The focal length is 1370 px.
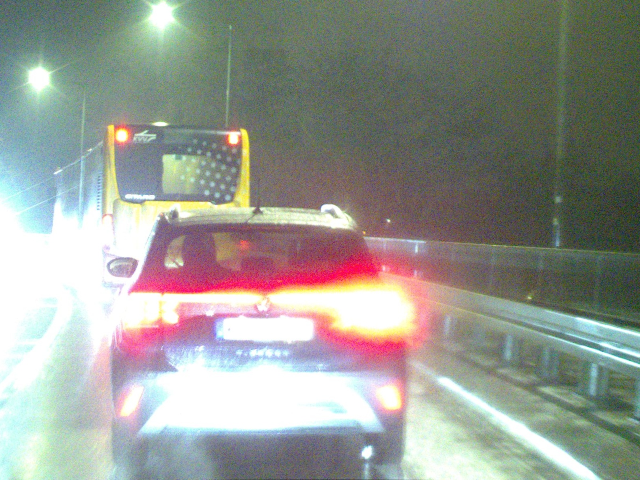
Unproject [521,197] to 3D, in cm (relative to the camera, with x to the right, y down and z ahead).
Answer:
(748, -158, 5087)

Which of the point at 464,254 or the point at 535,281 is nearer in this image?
the point at 535,281

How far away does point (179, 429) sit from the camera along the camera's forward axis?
272 inches

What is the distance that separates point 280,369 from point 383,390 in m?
0.55

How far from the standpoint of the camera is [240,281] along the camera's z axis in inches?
280

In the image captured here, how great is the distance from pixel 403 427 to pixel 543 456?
193 centimetres

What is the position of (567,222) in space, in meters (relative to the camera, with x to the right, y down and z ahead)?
(3.87, -0.27, 21.48)

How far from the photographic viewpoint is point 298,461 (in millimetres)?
7034

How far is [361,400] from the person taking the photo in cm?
705

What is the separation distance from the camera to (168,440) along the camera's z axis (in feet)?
22.7

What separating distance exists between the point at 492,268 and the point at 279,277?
17.9m

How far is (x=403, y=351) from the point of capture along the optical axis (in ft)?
23.3

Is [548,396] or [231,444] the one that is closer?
[231,444]

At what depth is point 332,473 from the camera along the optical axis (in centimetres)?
706

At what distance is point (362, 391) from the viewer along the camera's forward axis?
7075 millimetres

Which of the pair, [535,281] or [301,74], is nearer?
[301,74]

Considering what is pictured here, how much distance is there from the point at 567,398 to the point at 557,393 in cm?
50

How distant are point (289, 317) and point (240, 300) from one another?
27 cm

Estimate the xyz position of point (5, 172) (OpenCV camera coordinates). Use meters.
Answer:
(-17.47, -3.72, 76.08)

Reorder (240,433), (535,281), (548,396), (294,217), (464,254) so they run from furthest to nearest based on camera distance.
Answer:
(464,254)
(535,281)
(548,396)
(294,217)
(240,433)

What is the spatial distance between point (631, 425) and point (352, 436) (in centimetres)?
312

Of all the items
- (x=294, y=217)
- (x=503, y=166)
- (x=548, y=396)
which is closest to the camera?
(x=294, y=217)

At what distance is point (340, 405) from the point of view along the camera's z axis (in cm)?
701
